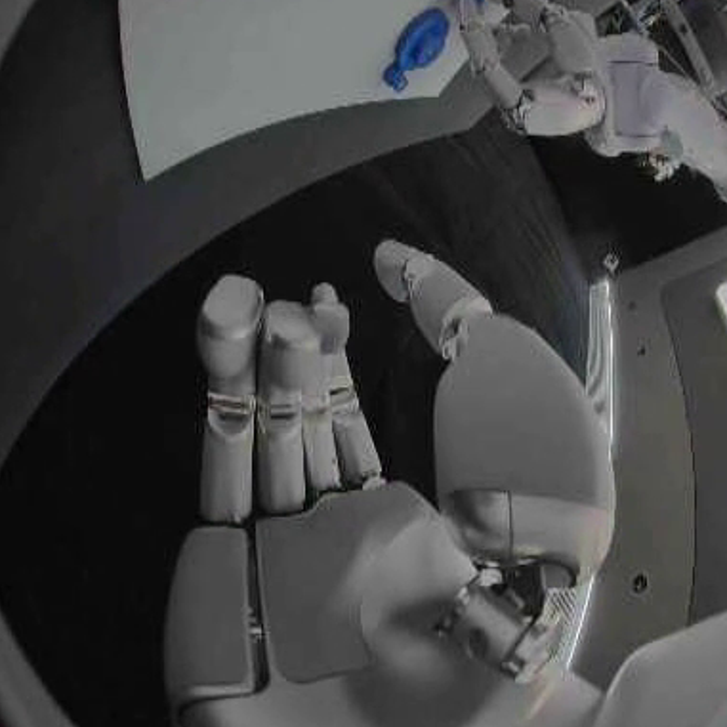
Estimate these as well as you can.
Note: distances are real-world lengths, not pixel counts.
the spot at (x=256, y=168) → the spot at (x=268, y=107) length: 0.084 m.
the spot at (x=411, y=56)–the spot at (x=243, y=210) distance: 0.221 m.
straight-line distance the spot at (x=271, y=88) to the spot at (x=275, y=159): 0.104 m.
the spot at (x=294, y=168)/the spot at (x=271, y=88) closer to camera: The spot at (x=271, y=88).
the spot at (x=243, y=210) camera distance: 0.256 m.
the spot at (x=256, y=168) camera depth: 0.221 m.
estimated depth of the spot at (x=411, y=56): 0.164 m.
